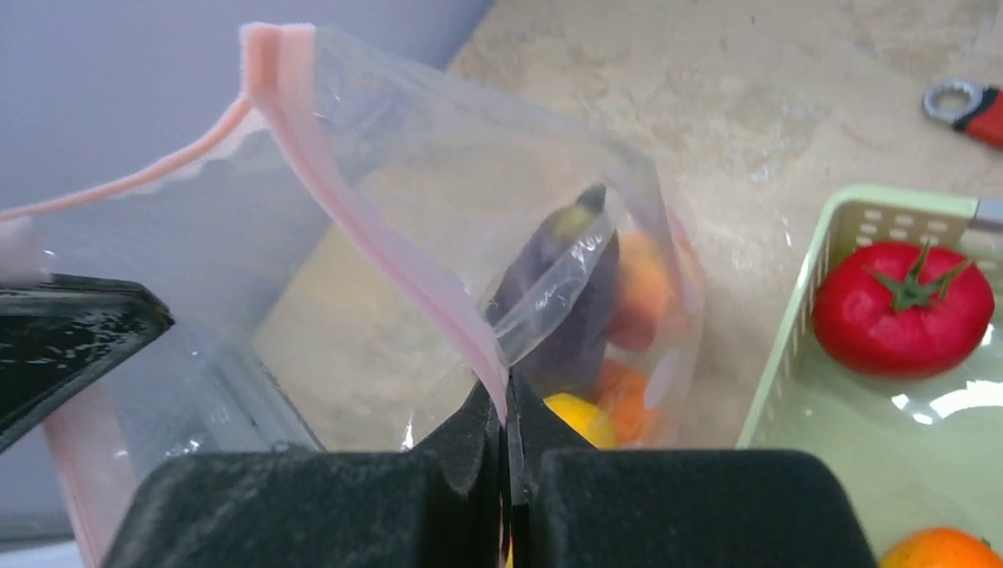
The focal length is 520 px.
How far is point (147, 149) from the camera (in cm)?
45.8
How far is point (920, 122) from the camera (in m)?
0.35
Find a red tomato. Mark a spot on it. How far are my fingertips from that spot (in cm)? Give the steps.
Where the fingertips would meet: pixel (504, 382), depth ≈ 14.8 cm
Red tomato: pixel (904, 301), depth ≈ 26.8 cm
Forward = object depth - fingertip depth = 26.8 - 14.8 = 12.0 cm
Right of the fingertips ≈ 20.9 cm
Down from the fingertips ≈ -2.1 cm
Straight-line distance = sqrt(forward^2 + right^2 + down^2) = sqrt(12.0^2 + 20.9^2 + (-2.1)^2) = 24.2 cm
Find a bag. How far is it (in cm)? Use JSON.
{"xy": [315, 277], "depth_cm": 58.3}
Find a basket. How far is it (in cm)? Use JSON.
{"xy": [904, 438], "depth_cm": 30.2}
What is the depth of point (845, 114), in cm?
37.9
